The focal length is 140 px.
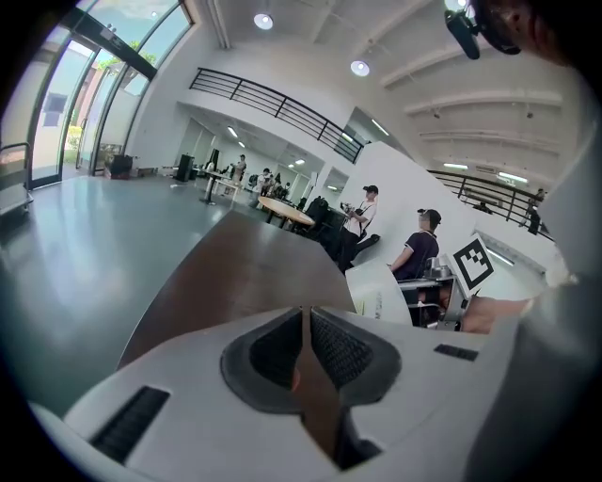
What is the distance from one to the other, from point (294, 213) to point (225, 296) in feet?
6.782

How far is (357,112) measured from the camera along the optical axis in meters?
4.423

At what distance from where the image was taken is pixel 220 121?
3889 millimetres

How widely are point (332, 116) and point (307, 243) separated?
529.4 cm

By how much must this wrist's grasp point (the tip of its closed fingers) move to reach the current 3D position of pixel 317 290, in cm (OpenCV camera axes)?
(5.8, 18.3, 51.0)

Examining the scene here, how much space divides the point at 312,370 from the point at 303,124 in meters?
5.357

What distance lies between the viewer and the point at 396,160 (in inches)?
117.57

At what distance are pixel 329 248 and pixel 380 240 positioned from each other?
1.183 m

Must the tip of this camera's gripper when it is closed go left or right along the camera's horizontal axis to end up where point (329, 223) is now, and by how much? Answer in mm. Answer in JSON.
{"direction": "right", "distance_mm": 662}

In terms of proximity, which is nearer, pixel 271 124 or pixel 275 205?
pixel 275 205

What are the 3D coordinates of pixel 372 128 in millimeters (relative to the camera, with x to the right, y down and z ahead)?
(3027, -4818, 4952)

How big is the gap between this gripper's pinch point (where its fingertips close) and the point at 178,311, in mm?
347

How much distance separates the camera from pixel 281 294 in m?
0.492

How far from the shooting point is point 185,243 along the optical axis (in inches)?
64.81

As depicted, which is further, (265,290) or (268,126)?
(268,126)

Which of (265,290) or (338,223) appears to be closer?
(265,290)

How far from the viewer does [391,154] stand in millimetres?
3173

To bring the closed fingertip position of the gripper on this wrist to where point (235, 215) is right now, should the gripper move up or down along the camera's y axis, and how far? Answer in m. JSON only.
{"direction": "up", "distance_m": 0.220}

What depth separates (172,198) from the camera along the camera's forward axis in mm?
2520

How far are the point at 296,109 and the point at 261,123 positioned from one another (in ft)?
4.116

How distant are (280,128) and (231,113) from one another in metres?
1.553

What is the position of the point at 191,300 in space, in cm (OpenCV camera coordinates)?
(-28.3, 15.9, 29.0)

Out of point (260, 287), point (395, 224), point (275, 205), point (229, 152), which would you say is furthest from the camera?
point (229, 152)

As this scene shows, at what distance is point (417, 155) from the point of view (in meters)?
5.267

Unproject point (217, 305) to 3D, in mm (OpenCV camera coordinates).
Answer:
(-225, 178, 324)

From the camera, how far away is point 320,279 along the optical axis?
2.379 ft

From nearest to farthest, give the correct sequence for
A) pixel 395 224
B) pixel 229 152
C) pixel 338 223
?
pixel 395 224 < pixel 338 223 < pixel 229 152
